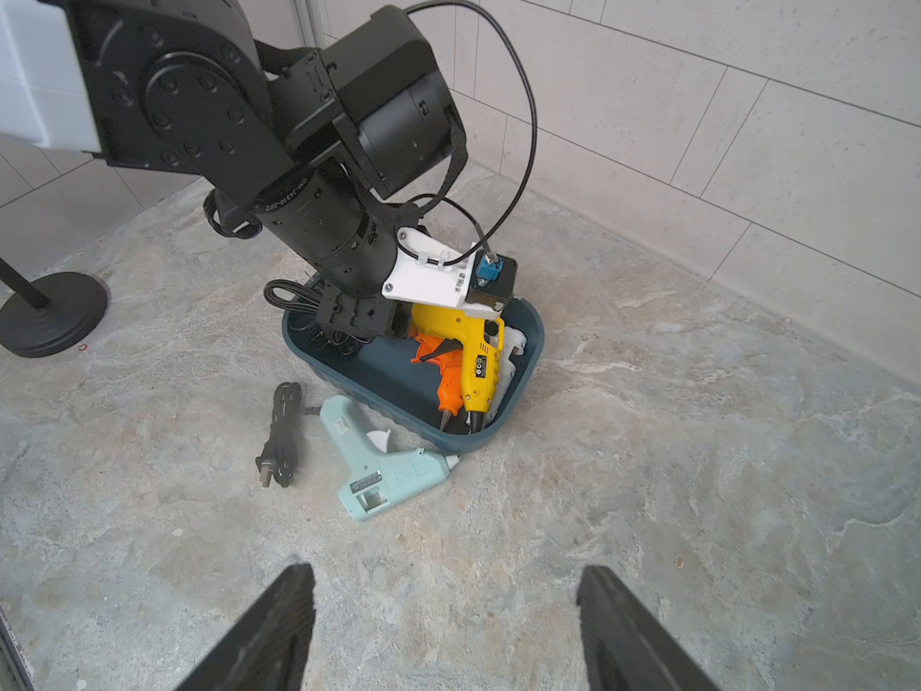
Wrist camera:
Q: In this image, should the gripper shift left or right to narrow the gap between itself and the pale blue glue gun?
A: left
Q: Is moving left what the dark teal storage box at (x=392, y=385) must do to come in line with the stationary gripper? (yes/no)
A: No
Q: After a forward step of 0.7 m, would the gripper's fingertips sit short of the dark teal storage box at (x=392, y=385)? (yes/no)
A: No
